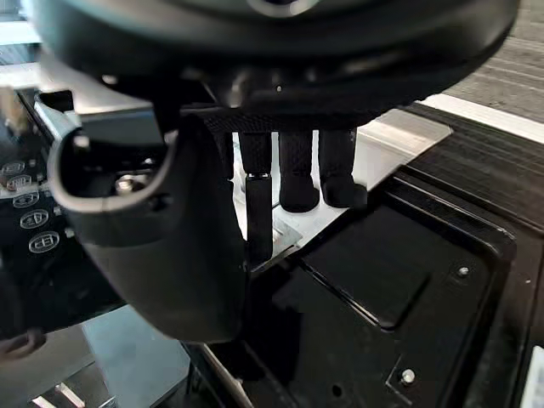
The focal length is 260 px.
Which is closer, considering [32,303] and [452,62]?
[452,62]

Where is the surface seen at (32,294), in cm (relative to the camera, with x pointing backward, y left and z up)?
(-12.4, 12.0, -4.3)

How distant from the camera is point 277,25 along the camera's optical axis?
0.04 meters

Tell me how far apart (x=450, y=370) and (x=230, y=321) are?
11.1cm

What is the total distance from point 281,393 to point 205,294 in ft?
0.24

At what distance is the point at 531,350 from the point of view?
0.12 meters

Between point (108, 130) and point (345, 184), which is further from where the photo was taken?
point (345, 184)

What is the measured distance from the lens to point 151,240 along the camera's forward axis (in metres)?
0.05

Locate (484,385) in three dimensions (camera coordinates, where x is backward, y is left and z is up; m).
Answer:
(-0.113, -0.095, -0.082)

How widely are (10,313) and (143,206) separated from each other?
0.13m

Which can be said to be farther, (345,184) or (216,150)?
(345,184)

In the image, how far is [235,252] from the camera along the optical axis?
2.97 inches

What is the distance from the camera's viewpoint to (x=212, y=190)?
61 millimetres

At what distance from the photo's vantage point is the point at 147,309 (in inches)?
2.45

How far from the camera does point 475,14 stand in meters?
0.04

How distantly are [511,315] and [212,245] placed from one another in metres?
0.17

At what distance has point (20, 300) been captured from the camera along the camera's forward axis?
0.393ft

